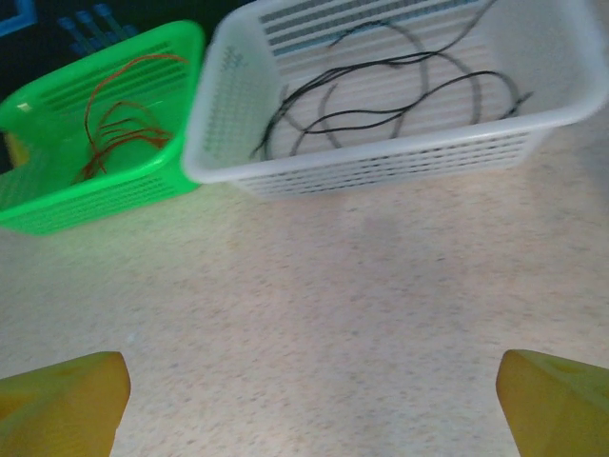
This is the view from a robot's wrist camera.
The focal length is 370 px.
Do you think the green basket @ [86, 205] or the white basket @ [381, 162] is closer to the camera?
The white basket is in front.

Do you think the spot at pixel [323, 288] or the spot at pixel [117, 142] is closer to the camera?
The spot at pixel [323, 288] is in front.

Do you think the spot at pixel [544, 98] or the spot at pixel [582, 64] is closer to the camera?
The spot at pixel [582, 64] is in front.

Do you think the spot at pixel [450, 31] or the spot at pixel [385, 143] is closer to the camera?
The spot at pixel [385, 143] is in front.

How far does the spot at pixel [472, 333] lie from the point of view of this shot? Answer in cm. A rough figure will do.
About 30 cm from the camera.

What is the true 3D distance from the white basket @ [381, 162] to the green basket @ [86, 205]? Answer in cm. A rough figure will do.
The distance is about 37 cm.

